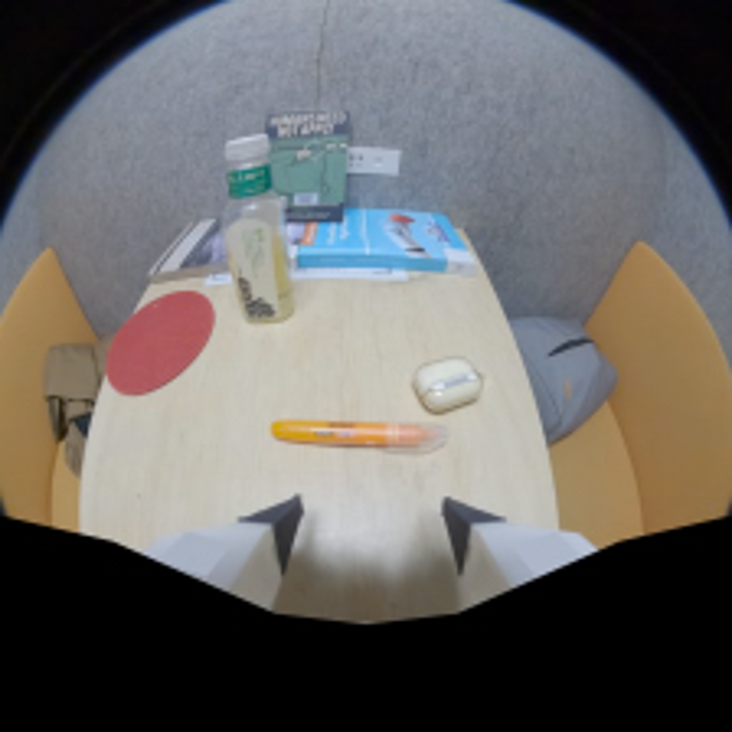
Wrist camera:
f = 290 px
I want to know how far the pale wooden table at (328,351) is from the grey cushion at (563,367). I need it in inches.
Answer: About 17.7 in.
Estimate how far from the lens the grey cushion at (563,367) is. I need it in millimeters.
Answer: Roughly 452 mm.
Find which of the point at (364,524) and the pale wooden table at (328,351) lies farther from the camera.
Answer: The farther one is the pale wooden table at (328,351).
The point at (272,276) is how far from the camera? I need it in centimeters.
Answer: That's 25.8 cm.
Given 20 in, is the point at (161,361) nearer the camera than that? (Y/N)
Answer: Y
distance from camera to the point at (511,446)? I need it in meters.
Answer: It's roughly 0.226 m from the lens.
